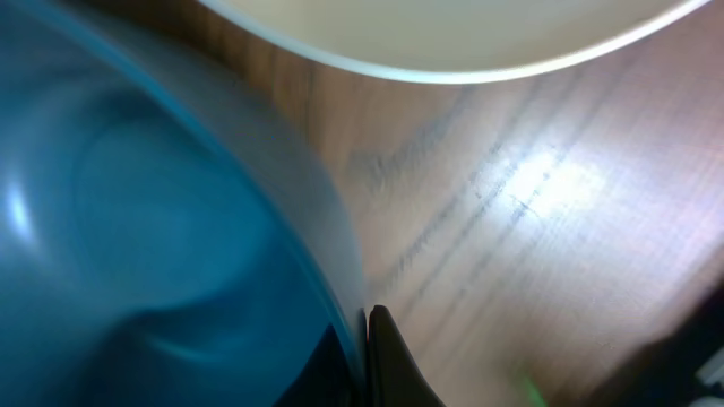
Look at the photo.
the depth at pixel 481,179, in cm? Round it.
16 cm.

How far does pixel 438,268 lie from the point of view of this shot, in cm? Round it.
18 cm.

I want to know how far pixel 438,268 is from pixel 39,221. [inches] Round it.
7 in.

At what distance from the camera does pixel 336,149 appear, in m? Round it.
0.15 m.

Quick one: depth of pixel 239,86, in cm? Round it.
13 cm.

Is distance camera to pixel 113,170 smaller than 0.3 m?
Yes.

